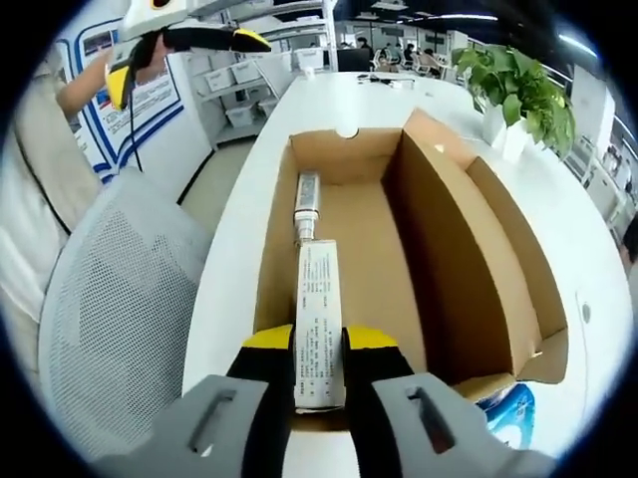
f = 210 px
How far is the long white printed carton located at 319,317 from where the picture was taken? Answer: Approx. 11.7 cm.
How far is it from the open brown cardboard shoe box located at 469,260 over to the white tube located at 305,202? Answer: Approx. 18.6 cm.
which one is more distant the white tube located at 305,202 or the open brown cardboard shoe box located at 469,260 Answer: The white tube.
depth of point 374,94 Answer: Approx. 67.0 cm.
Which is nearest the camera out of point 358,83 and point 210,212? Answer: Point 358,83.
